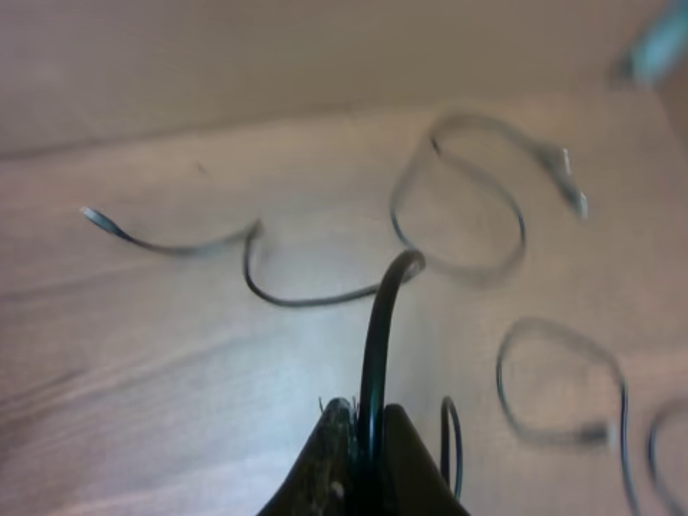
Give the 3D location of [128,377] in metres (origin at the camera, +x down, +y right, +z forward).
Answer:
(0.119, -0.214, 0.478)

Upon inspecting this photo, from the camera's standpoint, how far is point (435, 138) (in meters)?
0.583

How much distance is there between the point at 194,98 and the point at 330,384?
344 mm

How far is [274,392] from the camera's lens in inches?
18.79

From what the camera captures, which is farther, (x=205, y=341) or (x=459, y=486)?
(x=205, y=341)

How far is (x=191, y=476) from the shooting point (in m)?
0.450

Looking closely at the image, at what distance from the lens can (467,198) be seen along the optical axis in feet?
1.826

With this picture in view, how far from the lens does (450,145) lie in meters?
0.581

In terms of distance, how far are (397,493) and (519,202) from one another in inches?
21.58

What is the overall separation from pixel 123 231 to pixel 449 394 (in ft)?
1.294

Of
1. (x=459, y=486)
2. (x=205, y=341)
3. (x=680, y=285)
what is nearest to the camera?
(x=459, y=486)

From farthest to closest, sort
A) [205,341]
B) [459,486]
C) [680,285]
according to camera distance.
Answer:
[680,285] → [205,341] → [459,486]

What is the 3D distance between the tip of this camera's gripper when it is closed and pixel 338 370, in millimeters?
400

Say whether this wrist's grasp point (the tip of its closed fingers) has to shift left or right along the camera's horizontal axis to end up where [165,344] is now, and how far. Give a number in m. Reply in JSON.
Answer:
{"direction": "left", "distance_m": 0.188}

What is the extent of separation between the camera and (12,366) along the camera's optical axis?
478 millimetres

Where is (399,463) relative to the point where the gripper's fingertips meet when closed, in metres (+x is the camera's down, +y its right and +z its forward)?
(-0.004, 0.001, -0.028)

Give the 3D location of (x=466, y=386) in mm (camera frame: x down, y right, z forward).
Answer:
(136, 130, 484)

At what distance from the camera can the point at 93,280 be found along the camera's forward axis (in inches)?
20.03

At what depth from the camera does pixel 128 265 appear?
515 millimetres

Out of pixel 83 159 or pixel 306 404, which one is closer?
pixel 306 404

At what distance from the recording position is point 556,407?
0.479 metres

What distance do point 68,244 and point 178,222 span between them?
4.56 inches

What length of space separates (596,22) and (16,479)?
781 mm

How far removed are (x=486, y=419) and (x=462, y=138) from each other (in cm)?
34.0

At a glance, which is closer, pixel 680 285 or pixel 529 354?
pixel 529 354

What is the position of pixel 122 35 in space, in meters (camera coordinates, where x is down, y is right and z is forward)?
(-0.201, -0.199, 0.430)

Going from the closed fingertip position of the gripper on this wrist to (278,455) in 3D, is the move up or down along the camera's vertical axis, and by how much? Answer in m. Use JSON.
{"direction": "down", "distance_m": 0.158}
